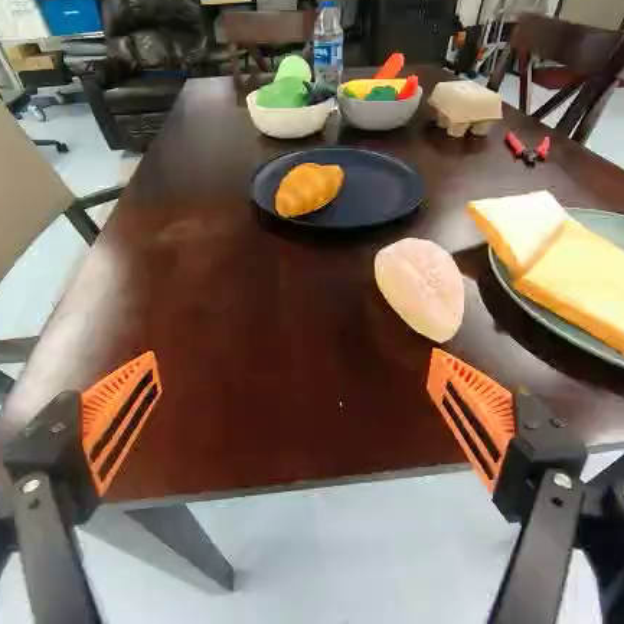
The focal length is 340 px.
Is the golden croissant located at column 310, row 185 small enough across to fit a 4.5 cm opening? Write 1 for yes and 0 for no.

0

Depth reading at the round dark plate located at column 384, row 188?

~51.5 cm

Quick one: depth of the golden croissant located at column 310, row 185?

~43.9 cm

